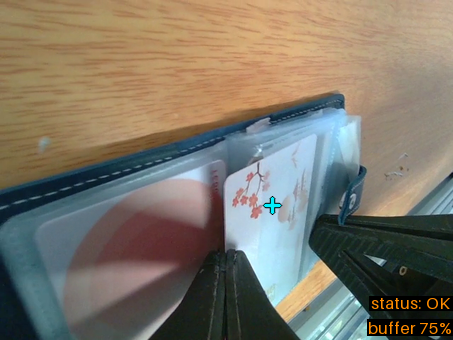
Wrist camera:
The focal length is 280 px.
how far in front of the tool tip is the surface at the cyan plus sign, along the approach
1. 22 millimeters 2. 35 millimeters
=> 1. 22 millimeters
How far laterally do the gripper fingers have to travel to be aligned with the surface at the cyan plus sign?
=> right by 18 millimeters
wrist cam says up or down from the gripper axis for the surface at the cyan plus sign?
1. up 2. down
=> 1. up
